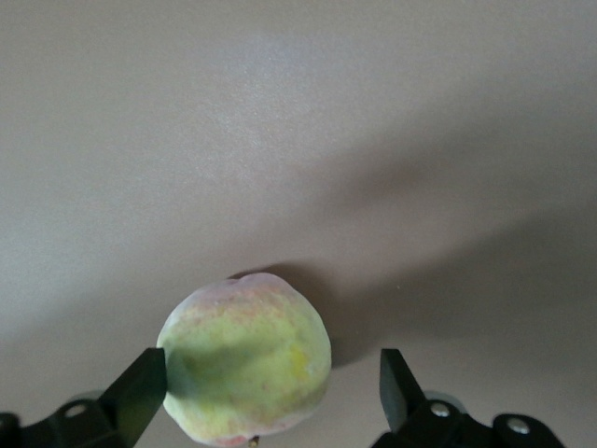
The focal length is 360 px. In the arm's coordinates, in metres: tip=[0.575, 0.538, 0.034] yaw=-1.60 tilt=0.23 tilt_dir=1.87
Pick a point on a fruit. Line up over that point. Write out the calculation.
Fruit: pixel (245, 356)
Going straight down, the gripper lands at: (277, 356)
Gap right in the image ~ -0.006 m
Gap up in the image ~ 0.012 m
Image right, in the arm's axes = (cos(yaw), sin(yaw)) = (cos(-1.60), sin(-1.60)) = (-0.029, -1.000)
Image up, in the arm's axes = (-sin(yaw), cos(yaw)) = (1.000, -0.029)
Move = gap right * image right + gap up * image up = -0.006 * (-0.029, -1.000) + 0.012 * (1.000, -0.029) = (0.012, 0.006) m
Goal = tip + move = (0.575, 0.538) + (0.012, 0.006) = (0.587, 0.544) m
Distance to move = sqrt(0.012**2 + 0.006**2) = 0.013 m
Lined up before moving (within 0.02 m)? 0.013 < 0.02, so yes
